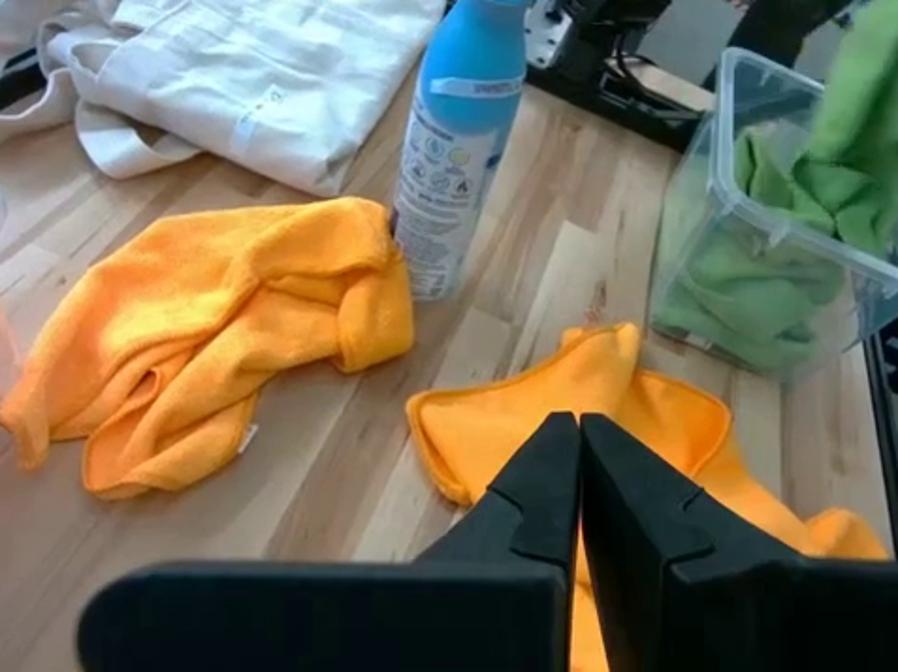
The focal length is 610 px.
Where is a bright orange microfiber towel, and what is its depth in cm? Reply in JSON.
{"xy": [249, 292], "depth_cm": 36.6}
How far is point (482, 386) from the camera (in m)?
0.41
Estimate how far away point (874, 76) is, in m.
0.37
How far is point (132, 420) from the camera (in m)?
0.32
